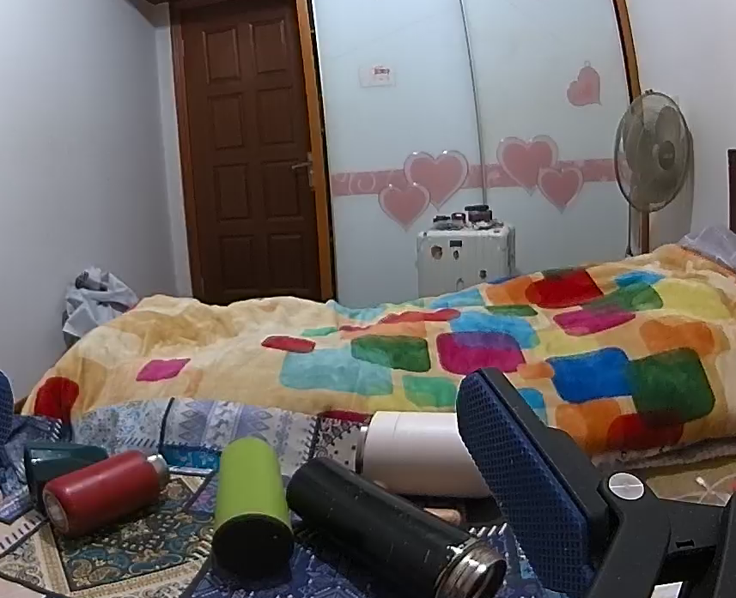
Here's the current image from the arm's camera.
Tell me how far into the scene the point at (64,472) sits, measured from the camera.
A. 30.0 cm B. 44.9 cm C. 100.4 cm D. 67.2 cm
B.
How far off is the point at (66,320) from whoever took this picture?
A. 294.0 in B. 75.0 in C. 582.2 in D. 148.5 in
B.
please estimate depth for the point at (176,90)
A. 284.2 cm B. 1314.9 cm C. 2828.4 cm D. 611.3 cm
A.
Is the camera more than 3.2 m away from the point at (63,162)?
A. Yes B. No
B.
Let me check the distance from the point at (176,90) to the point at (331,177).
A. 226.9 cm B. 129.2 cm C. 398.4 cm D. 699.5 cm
B.
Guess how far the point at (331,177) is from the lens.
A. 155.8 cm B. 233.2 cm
B.
